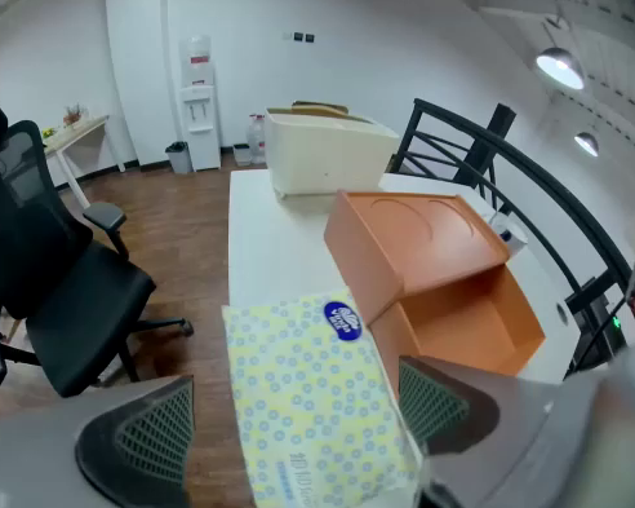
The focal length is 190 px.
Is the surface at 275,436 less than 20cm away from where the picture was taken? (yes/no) Yes
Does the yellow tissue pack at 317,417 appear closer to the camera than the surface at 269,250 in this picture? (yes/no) Yes
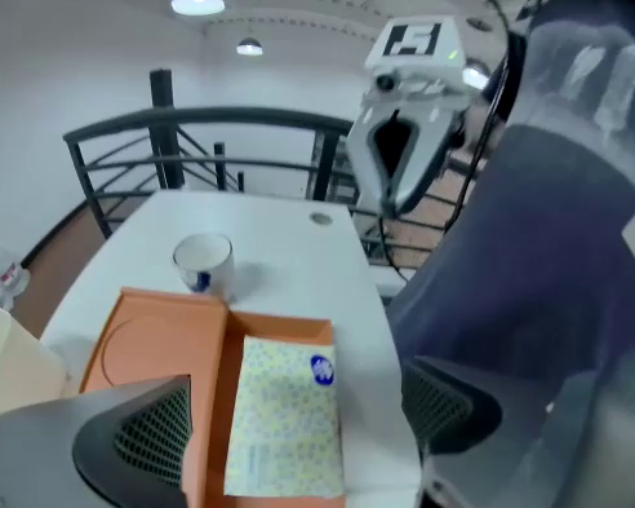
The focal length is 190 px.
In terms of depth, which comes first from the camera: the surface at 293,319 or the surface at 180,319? The surface at 180,319
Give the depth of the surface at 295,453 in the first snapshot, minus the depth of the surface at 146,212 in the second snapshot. -28cm
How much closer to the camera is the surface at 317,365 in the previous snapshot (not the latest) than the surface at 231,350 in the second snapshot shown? 5cm
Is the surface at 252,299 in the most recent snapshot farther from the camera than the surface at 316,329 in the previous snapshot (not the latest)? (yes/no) Yes
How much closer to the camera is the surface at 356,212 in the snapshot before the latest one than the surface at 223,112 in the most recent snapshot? 45cm
